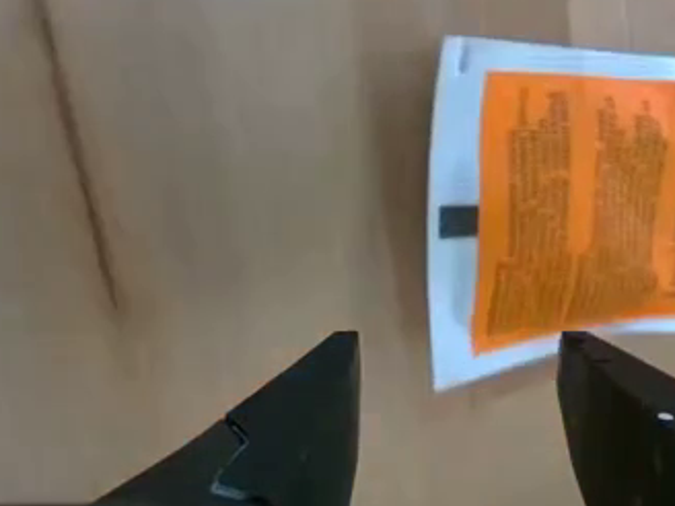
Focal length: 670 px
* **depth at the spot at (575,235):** 140 mm
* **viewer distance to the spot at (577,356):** 95 mm
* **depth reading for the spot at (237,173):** 121 mm
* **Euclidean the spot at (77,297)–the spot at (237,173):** 34 mm
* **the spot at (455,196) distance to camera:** 131 mm
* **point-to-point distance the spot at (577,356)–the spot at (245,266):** 61 mm
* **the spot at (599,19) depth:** 130 mm
